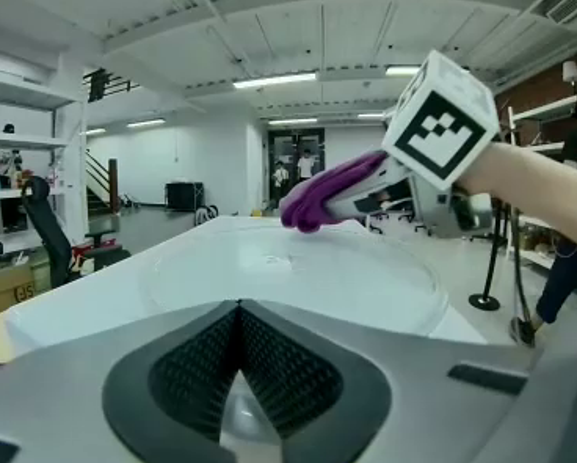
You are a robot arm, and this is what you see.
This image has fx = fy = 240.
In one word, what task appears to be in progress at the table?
Wiping

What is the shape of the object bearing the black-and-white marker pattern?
The object bearing the marker pattern is shaped like a cube.

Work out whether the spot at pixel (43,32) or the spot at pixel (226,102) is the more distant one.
The spot at pixel (226,102)

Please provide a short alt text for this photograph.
Hand-worn device holding purple cloth over white table

